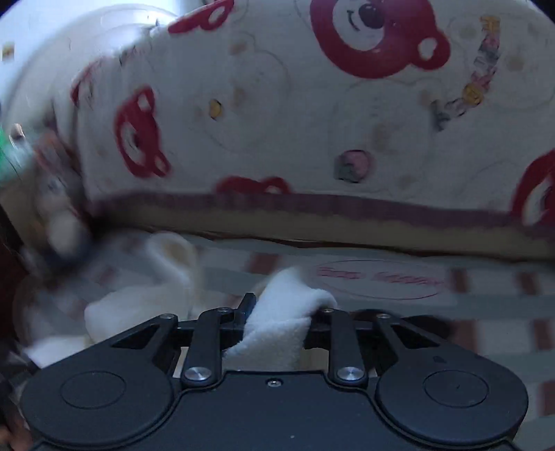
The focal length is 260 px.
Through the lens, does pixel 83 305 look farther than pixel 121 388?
Yes

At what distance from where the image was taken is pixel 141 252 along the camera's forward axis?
712 mm

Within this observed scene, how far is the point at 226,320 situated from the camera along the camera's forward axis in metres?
0.098

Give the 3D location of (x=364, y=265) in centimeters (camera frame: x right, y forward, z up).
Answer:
(19.3, 53.3, -4.8)

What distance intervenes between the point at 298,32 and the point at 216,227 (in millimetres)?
491

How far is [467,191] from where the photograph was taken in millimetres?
383

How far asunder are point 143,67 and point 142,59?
0.026 m

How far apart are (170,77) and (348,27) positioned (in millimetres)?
398

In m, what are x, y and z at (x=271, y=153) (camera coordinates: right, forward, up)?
(-0.007, 0.494, 0.177)

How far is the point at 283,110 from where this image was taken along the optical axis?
0.437 m

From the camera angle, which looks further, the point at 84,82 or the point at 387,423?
the point at 84,82

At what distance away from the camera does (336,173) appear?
18.53 inches

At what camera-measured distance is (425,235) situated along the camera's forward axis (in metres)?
0.468

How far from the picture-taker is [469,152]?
34.5 centimetres

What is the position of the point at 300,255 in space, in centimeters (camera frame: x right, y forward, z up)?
(6.0, 59.5, -3.0)

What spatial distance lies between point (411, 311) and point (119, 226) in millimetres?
944

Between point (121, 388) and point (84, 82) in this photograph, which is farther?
point (84, 82)

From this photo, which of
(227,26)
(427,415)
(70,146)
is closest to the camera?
(427,415)

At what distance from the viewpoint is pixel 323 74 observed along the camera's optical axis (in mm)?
377

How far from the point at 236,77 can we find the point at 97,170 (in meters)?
0.515

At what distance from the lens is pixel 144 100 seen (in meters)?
0.521

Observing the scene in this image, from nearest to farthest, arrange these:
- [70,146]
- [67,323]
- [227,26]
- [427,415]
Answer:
[427,415]
[227,26]
[67,323]
[70,146]

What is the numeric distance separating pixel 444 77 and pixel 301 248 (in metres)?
0.478
